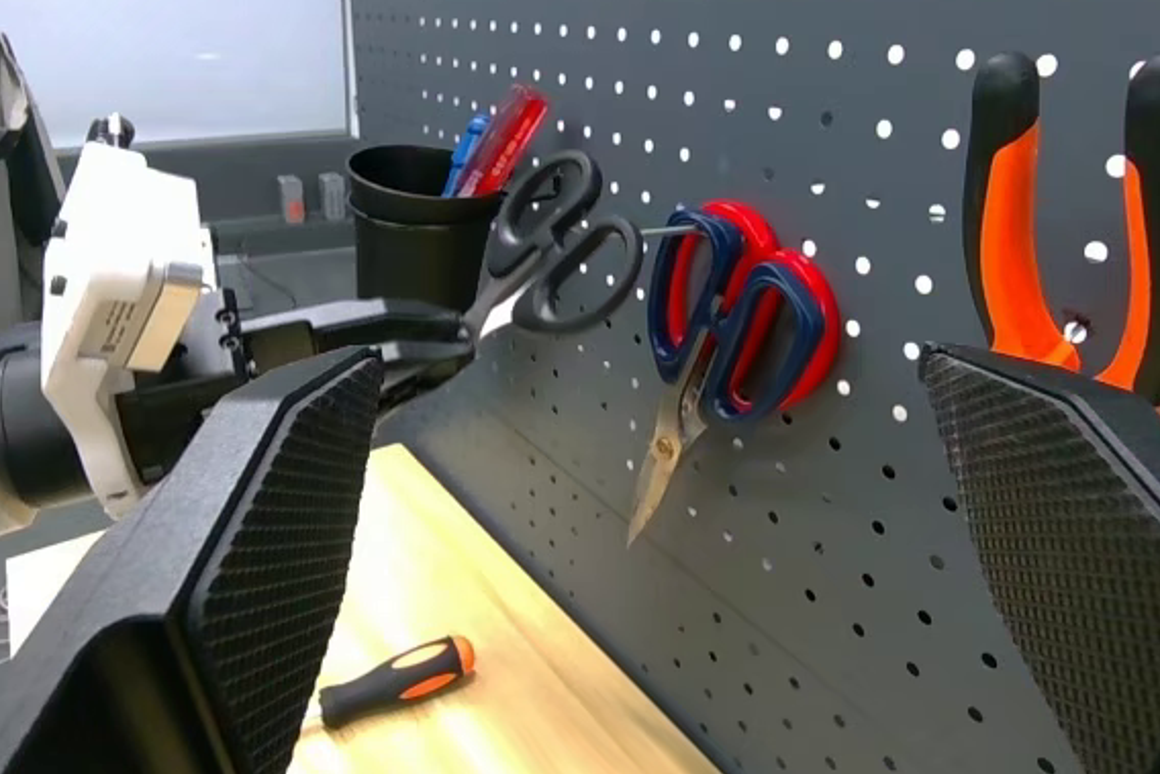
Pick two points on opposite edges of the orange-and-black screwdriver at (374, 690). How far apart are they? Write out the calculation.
Physical size ≈ 8.5 cm
Edges: (321, 712), (472, 652)
Apparent size = √((472 − 321)² + (712 − 652)²) = 162 px
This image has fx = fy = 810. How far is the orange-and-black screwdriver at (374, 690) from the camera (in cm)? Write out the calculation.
Distance = focal length × physical size ÷ apparent size = 810 × 8.5 ÷ 162 = 42.5 cm
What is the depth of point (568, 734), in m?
0.42
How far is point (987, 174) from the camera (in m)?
0.17
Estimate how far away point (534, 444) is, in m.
0.50
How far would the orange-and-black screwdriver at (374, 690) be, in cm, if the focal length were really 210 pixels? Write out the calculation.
Distance = focal length × physical size ÷ apparent size = 210 × 8.5 ÷ 162 = 11.0 cm
